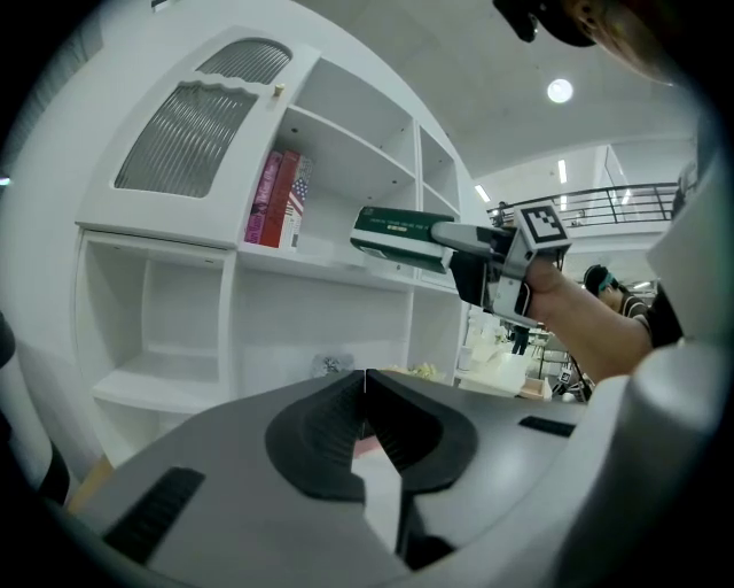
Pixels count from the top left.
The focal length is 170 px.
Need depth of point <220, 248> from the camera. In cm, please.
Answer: 20.8 cm
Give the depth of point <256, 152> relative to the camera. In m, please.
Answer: 0.212 m
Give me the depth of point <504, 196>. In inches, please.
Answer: 156.9 in
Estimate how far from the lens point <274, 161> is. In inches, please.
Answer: 12.0 in
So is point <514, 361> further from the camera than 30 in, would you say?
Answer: yes
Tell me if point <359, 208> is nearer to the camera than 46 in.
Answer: yes
